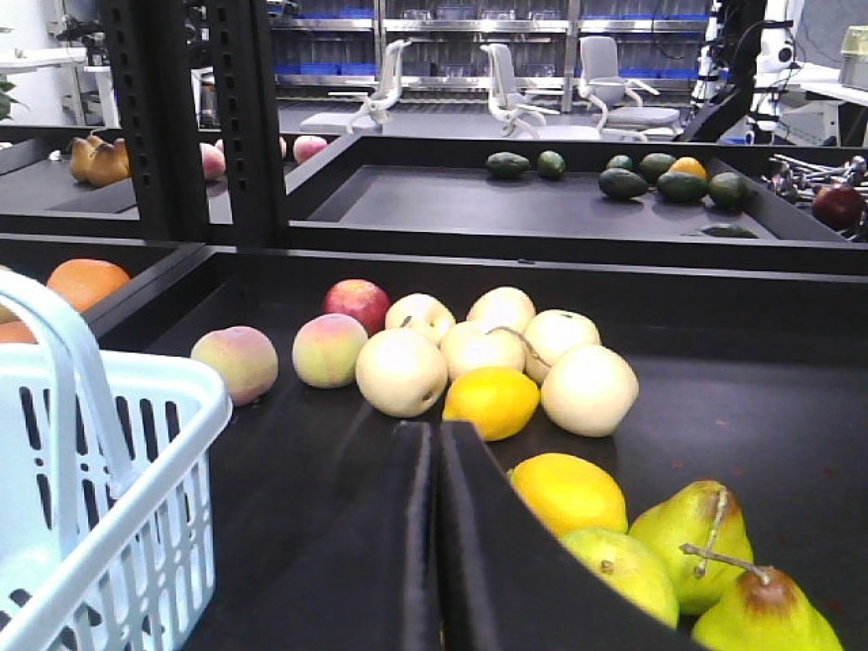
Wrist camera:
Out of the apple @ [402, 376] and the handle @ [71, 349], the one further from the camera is the apple.
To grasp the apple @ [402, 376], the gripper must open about eight centimetres.
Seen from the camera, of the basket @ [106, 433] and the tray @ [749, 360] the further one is the tray.
